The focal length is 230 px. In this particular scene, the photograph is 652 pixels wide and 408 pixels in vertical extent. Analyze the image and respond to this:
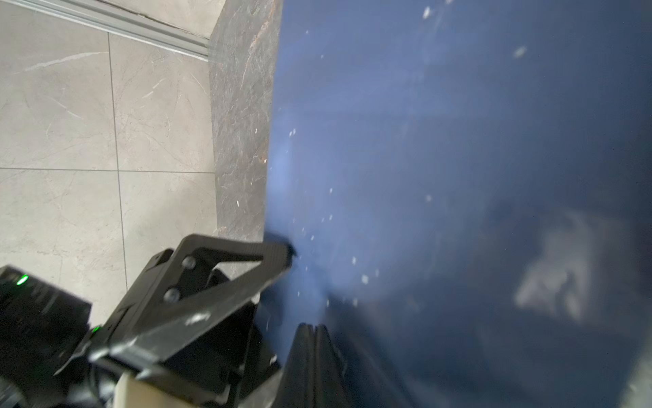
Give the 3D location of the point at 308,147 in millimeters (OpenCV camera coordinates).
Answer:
(-3, -23, 100)

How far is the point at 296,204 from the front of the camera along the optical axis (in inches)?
4.37

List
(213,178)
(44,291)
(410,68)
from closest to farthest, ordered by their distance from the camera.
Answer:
(410,68)
(44,291)
(213,178)

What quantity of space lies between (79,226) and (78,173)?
99 millimetres

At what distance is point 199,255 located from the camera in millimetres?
139

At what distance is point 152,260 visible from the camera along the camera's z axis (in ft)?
0.487

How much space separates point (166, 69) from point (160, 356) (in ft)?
2.027

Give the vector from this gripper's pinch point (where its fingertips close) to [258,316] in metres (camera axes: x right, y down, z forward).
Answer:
(-0.037, 0.017, 0.054)

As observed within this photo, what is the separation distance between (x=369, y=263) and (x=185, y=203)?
0.592m

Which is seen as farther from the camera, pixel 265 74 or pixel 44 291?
pixel 265 74

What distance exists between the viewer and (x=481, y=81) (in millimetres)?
49

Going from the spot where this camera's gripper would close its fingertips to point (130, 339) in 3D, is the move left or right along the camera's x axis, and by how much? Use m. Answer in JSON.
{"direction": "left", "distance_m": 0.083}

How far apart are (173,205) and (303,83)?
559 millimetres

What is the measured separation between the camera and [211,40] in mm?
471

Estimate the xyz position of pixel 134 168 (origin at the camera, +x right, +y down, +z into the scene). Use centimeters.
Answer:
(-39.5, -7.4, 50.3)

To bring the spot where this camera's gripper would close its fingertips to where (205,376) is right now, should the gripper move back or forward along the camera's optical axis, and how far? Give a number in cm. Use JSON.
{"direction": "forward", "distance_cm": 3.7}

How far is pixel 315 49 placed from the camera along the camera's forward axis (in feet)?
0.312

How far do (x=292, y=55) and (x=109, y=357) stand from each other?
0.529 feet

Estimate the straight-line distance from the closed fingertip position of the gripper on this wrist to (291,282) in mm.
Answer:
29

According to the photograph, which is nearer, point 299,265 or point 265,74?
point 299,265

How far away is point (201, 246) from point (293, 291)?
65 millimetres

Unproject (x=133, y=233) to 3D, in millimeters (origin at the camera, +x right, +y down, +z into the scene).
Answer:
(-399, 60, 505)

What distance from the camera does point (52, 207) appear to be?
17.00 inches

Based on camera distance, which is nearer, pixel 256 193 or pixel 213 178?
pixel 256 193

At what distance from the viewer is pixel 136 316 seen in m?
0.109

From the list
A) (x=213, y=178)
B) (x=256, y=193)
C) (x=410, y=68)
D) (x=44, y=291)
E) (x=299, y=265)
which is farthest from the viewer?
(x=213, y=178)

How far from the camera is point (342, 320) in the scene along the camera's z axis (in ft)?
0.286
